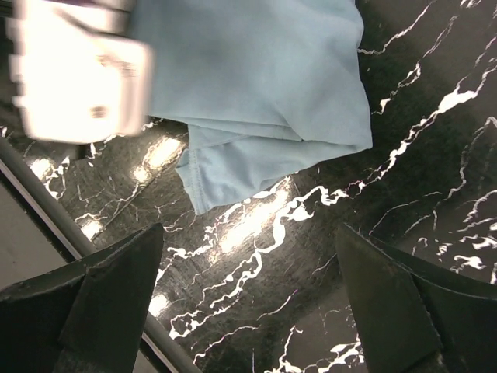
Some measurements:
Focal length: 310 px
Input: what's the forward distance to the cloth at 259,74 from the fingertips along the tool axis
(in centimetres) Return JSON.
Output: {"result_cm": 14.6}
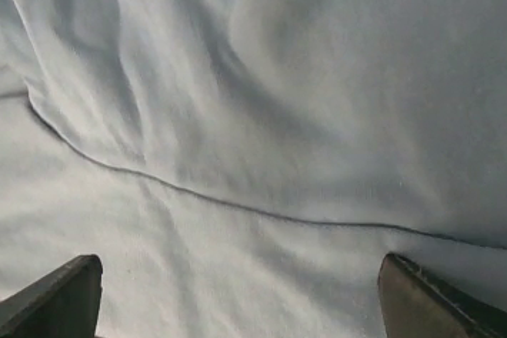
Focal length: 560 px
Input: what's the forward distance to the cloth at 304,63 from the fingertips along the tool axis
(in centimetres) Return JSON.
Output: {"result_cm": 3.6}
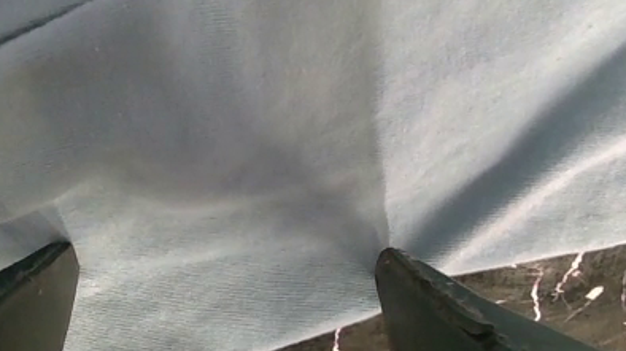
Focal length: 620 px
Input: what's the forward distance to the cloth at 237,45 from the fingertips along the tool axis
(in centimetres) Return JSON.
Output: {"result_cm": 1.2}
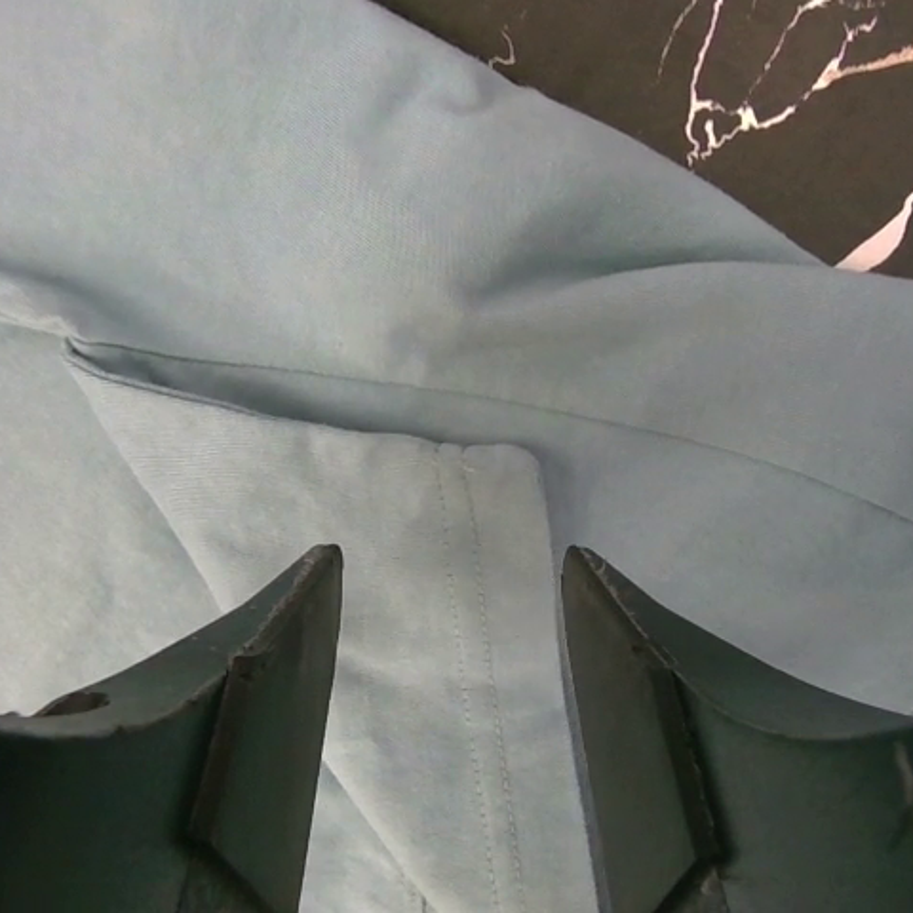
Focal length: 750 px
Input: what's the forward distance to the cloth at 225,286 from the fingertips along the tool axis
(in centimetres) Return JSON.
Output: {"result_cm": 7.0}
